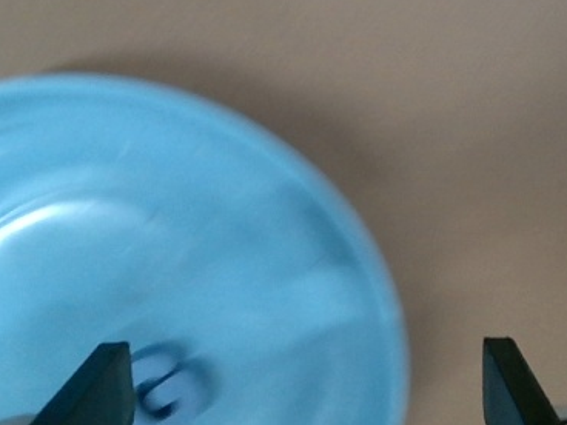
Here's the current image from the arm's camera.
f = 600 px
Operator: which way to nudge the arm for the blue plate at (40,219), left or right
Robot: Left for the blue plate at (40,219).
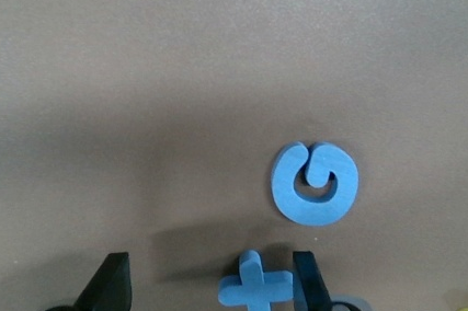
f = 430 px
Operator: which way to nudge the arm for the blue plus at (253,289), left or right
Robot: Right for the blue plus at (253,289).
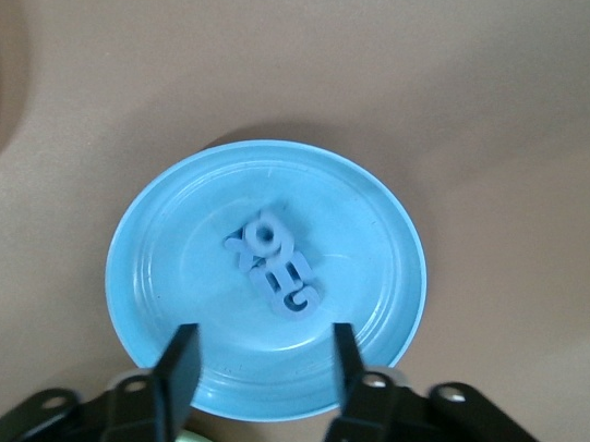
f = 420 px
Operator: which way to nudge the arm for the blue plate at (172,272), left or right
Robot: Left for the blue plate at (172,272).
